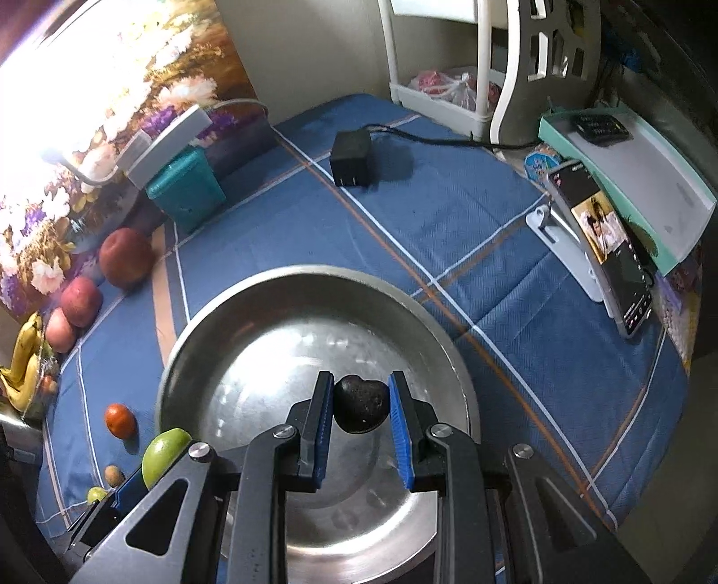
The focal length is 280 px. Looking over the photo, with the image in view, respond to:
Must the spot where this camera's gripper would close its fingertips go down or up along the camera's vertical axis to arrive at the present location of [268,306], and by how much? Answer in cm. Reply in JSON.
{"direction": "up", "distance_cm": 3.9}

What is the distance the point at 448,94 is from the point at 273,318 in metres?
0.440

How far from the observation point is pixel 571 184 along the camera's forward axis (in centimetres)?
16.7

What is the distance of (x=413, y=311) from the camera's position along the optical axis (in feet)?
0.566

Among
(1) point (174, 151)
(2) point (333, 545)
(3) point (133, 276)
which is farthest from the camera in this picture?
(3) point (133, 276)

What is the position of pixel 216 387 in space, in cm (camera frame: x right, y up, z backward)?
(-11.8, -6.6, -20.4)

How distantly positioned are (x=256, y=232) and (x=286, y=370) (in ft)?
0.500

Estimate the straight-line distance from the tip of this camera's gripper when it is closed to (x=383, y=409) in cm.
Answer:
2.1

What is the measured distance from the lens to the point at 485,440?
159 mm

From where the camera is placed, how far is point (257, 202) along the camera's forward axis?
0.292 metres

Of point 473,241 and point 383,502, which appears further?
point 473,241

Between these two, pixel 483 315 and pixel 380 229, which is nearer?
pixel 483 315

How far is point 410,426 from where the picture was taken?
0.082 m

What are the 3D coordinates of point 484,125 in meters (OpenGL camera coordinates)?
(0.192, 0.277, -0.317)

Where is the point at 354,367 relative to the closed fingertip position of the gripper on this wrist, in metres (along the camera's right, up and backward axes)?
(-0.004, -0.006, -0.067)

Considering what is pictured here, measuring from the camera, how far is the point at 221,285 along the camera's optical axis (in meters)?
0.245

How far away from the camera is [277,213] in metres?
0.277

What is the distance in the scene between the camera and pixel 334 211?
265 millimetres

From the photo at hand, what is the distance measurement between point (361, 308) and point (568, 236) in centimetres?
22.1

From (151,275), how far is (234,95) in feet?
0.858

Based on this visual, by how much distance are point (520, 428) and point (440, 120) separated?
45.7 centimetres

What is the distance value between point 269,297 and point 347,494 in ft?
0.516

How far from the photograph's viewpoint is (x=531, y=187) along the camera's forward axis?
9.79 inches

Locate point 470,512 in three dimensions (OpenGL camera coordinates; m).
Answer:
(0.025, -0.046, -0.046)

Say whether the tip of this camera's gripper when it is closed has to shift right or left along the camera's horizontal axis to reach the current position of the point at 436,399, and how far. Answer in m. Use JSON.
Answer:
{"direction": "right", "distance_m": 0.051}

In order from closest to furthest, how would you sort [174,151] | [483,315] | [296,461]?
[296,461]
[483,315]
[174,151]

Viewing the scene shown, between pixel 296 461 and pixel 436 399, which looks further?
pixel 436 399
